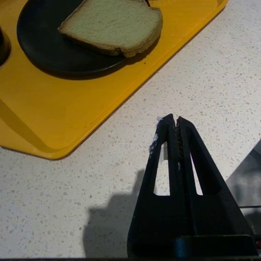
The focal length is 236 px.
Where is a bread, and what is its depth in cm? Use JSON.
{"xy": [111, 26], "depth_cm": 34.5}
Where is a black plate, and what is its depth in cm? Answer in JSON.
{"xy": [41, 54], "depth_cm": 33.9}
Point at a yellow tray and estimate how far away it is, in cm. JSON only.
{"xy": [66, 108], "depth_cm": 32.3}
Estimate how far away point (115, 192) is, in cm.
28.1
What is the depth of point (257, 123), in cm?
31.4
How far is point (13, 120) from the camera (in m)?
0.31
